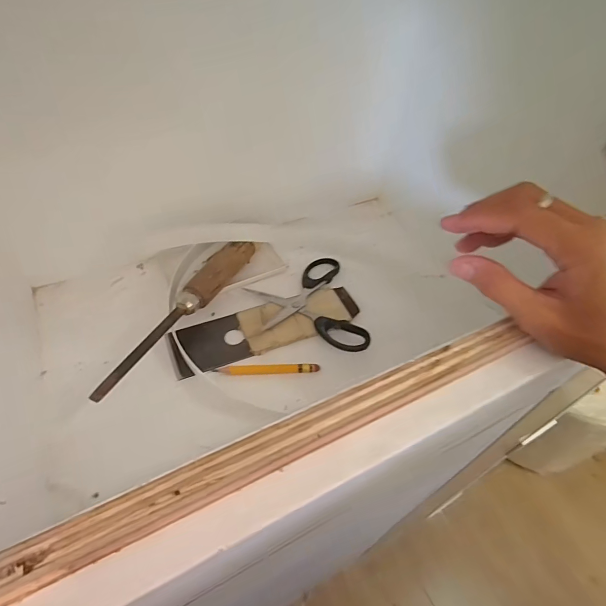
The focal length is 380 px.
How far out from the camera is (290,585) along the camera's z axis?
124.0cm

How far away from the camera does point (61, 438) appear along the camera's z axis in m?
0.28

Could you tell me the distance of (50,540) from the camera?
0.529 feet

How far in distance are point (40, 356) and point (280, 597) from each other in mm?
1280

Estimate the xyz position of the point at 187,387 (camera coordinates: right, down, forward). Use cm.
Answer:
(-9.5, 6.9, 31.5)

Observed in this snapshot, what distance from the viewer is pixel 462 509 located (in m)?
1.34

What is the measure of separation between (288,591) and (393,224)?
128.9 cm

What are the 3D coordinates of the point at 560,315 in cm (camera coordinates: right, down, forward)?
(15.6, 0.7, 23.2)

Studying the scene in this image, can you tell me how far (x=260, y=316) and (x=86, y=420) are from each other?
0.16 m

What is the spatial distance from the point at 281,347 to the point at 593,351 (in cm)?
22.6

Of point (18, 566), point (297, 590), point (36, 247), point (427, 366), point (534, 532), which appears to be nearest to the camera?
point (18, 566)

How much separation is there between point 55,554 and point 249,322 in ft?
0.74

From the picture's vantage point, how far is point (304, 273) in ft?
1.33

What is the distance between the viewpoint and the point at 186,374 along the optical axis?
1.054 feet

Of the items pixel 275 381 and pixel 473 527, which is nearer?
pixel 275 381

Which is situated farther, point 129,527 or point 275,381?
point 275,381

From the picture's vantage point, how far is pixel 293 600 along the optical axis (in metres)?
1.22

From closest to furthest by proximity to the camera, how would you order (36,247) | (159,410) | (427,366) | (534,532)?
(427,366) < (159,410) < (36,247) < (534,532)

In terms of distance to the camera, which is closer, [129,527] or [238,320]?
[129,527]

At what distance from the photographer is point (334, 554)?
4.248ft

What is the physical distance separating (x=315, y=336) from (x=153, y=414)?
15.0 centimetres

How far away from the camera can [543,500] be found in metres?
1.39

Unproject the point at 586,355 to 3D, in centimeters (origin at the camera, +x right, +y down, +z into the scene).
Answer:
(17.7, 3.3, 23.8)
